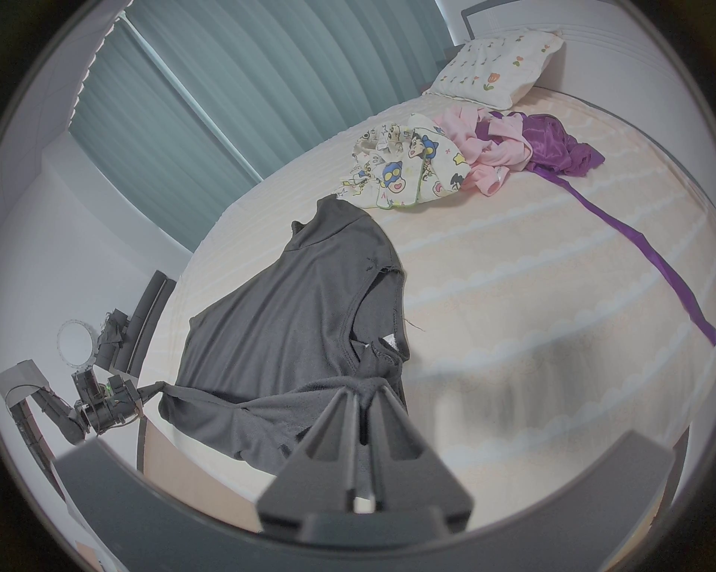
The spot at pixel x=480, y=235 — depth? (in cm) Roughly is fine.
21 cm
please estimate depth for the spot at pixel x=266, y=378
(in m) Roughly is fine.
0.24 m
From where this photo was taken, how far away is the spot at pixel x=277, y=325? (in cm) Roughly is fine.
28 cm
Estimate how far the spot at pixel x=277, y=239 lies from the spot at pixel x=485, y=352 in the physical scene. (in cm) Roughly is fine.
47 cm
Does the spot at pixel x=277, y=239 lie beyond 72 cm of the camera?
no
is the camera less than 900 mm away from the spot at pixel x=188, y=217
no
